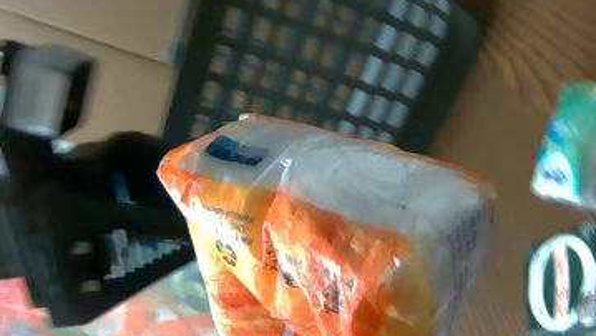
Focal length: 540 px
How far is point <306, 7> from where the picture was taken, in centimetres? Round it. 49 centimetres
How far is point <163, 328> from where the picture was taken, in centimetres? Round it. 122 centimetres
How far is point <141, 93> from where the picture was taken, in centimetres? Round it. 99 centimetres
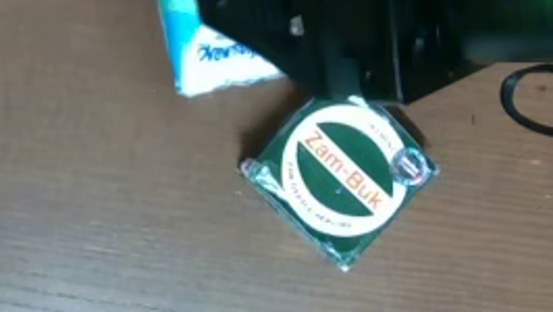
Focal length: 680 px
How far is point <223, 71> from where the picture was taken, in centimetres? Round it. 28 centimetres
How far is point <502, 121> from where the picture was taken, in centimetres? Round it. 33 centimetres
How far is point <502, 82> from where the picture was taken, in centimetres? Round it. 33 centimetres
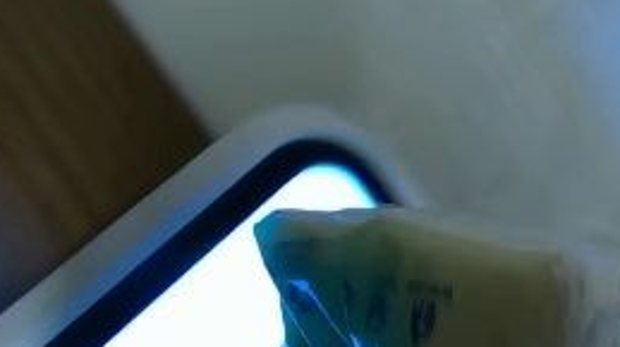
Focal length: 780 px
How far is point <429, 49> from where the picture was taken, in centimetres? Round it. 22 centimetres
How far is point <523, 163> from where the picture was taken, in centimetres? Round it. 22 centimetres
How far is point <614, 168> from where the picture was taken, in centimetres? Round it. 20 centimetres
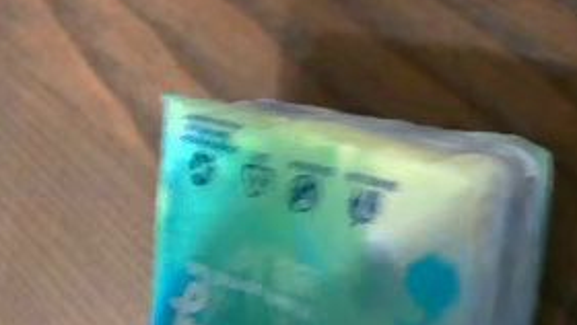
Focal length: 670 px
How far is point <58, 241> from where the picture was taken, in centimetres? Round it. 16 centimetres
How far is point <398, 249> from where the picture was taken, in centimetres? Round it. 7 centimetres
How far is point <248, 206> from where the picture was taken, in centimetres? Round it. 8 centimetres
